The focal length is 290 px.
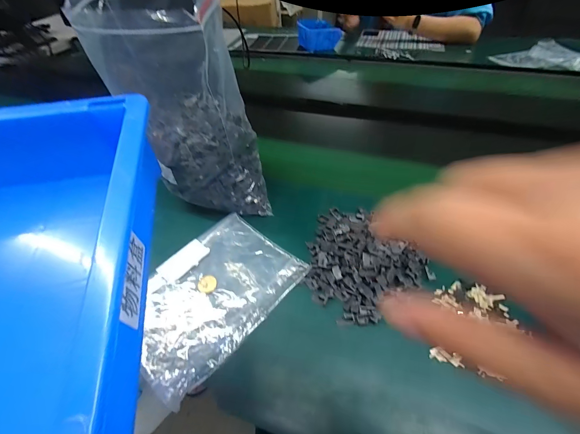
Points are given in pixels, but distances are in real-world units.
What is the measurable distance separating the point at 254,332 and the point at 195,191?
0.229 metres

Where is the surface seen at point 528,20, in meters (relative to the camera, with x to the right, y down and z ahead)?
(1.531, -1.267, 1.837)

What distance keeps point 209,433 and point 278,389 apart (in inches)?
30.28

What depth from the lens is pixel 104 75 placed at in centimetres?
32.9

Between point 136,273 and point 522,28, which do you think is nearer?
point 136,273

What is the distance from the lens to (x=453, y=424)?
0.918 feet

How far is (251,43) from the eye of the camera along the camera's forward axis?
1077 millimetres

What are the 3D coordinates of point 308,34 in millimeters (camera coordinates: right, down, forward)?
(64, -627, 979)

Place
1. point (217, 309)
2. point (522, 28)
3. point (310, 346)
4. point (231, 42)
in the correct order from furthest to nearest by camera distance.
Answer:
point (522, 28) → point (231, 42) → point (217, 309) → point (310, 346)

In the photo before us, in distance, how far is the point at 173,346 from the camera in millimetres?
346

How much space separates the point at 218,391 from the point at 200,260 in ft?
0.567

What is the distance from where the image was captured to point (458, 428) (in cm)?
27.8

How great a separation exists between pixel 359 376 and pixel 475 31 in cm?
117.9

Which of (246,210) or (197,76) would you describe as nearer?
(197,76)

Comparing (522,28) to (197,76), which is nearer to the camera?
(197,76)

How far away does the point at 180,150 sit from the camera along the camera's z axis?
377 millimetres

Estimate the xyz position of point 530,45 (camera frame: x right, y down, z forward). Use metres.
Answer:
(0.726, -0.519, 0.864)

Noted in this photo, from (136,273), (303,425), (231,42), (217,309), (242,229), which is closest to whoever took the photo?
(136,273)

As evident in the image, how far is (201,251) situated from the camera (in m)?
0.424

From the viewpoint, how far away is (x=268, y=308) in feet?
1.193

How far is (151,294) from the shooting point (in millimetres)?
385

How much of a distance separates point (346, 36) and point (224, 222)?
1.114m

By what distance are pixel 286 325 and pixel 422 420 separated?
0.167 meters
